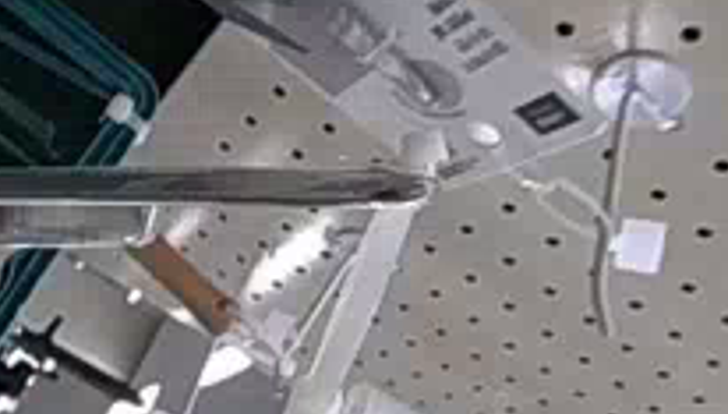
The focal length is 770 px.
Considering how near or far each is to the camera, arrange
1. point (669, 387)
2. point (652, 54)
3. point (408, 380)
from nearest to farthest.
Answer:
1. point (652, 54)
2. point (669, 387)
3. point (408, 380)

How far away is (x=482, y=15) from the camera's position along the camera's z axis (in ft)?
0.66

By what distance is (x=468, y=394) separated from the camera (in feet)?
1.70

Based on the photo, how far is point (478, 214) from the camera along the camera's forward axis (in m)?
0.38

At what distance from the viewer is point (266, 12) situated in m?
0.22

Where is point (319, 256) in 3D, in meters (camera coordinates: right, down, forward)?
(-0.027, 0.029, 0.443)

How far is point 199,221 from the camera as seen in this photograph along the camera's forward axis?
0.45 m

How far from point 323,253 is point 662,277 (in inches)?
6.96

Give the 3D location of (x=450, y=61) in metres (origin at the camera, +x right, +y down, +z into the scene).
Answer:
(0.023, -0.040, 0.216)

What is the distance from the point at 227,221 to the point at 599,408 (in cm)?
25.2

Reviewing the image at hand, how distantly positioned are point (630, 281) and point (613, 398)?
0.382 feet

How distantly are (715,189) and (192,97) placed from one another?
234mm

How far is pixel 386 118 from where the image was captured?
0.803 feet

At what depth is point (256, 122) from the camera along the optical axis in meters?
0.37

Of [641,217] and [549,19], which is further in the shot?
[641,217]

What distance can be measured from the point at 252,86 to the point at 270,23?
0.442 feet

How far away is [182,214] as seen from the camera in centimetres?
45.2

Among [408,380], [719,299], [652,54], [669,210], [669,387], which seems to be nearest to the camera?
[652,54]

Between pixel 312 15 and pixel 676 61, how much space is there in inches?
5.56

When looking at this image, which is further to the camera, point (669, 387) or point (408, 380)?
point (408, 380)

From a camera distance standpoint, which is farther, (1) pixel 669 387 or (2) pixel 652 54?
(1) pixel 669 387

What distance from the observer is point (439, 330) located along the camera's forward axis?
0.47 metres

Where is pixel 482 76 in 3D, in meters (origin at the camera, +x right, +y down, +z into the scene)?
(0.032, -0.036, 0.217)
